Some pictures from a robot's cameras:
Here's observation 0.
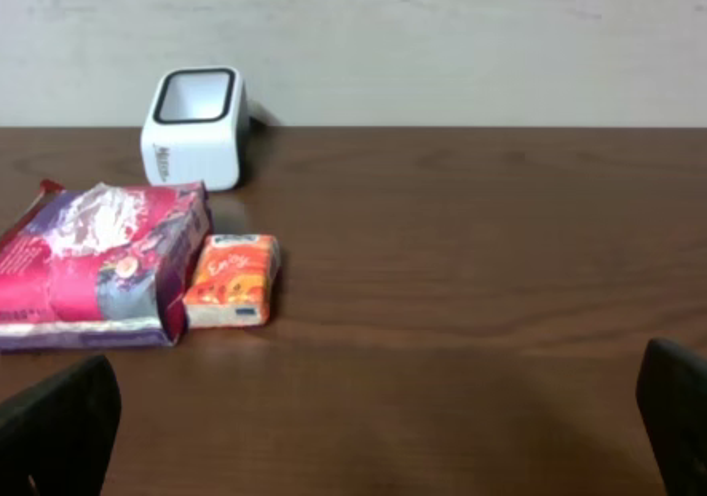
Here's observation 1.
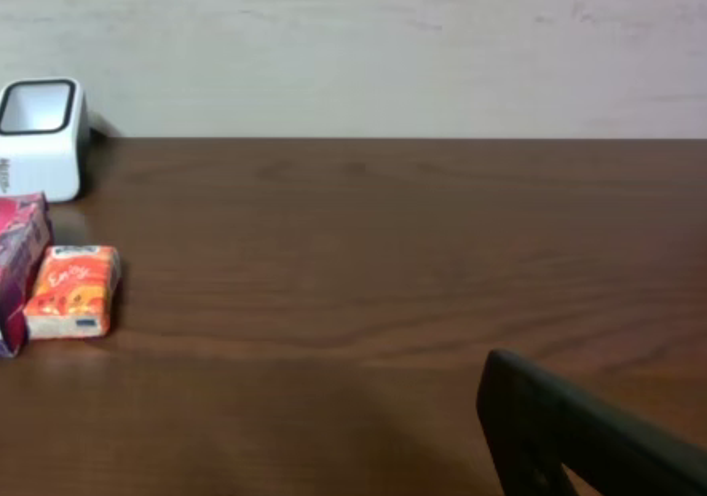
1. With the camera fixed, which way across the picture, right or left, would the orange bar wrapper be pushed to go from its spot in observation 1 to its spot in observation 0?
Right
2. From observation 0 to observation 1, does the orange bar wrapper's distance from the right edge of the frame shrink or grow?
Grow
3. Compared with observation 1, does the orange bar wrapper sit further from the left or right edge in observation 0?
Left
